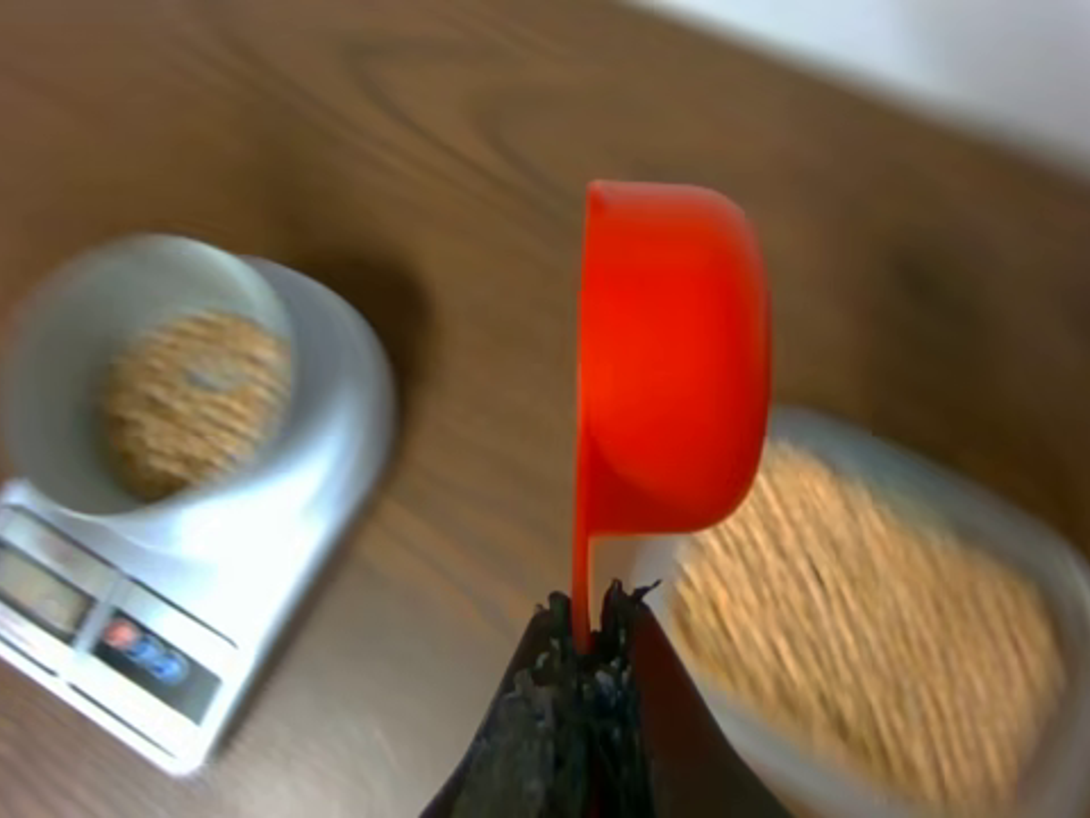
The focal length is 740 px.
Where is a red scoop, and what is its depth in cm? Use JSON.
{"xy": [675, 287], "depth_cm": 9.7}
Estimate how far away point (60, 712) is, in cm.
34.6
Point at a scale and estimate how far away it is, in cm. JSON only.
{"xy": [130, 605], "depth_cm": 33.8}
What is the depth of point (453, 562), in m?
0.35
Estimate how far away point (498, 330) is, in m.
0.38
